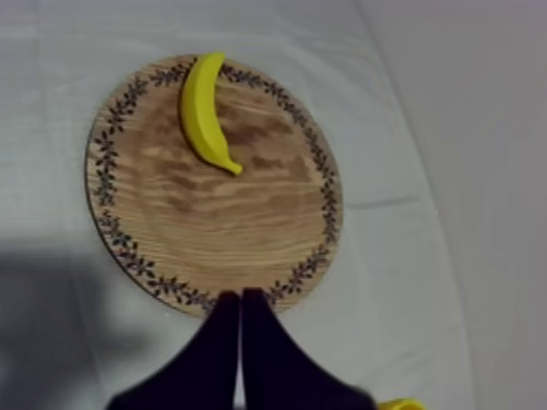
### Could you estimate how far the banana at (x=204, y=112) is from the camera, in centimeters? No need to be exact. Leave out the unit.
43

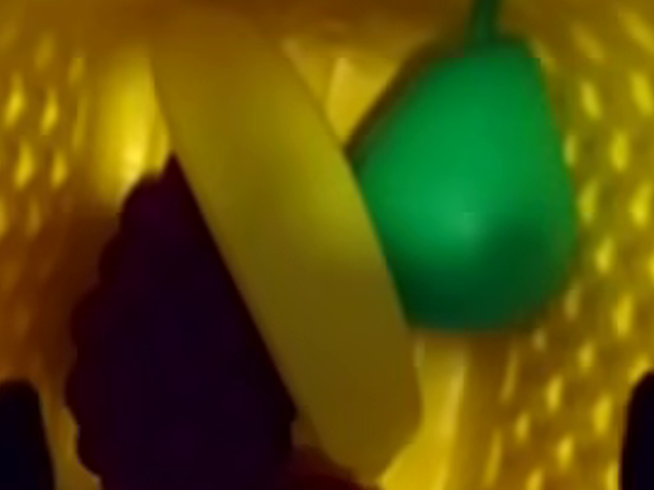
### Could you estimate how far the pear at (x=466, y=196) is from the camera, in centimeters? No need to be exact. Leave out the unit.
24

